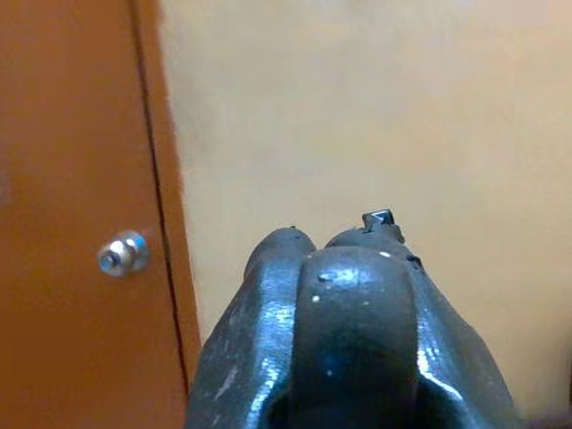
From where the picture was taken, pixel (x=275, y=160) is about 64.0 cm away.
From where the picture was taken, pixel (x=308, y=242) is about 8.5 cm away.
From where the picture was taken, pixel (x=359, y=398) is about 5.7 cm away.
From where the picture was taken, pixel (x=199, y=311) is about 70.0 cm away.
From where the picture was taken, pixel (x=140, y=166) is about 65.4 cm away.
From where the picture was taken, pixel (x=242, y=28) is about 61.9 cm away.
